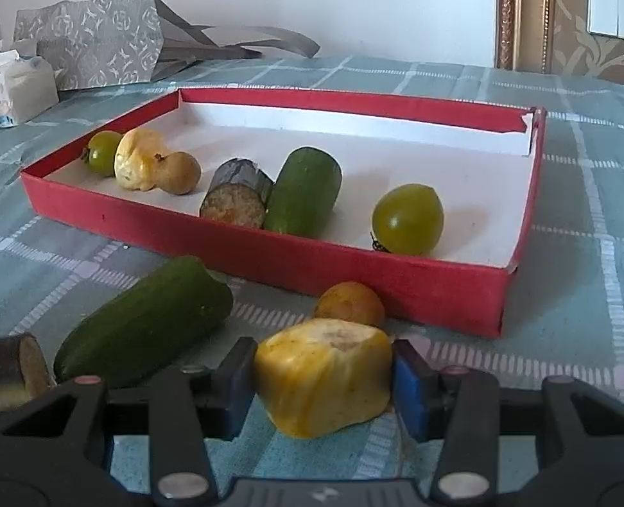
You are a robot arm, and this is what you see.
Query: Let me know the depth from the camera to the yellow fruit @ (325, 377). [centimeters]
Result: 12 cm.
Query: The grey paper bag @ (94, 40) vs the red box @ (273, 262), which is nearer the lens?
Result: The red box, by the look of it.
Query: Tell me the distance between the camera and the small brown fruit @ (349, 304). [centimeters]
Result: I'd estimate 18 cm.
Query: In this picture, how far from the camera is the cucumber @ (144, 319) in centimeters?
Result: It's 17 cm away.
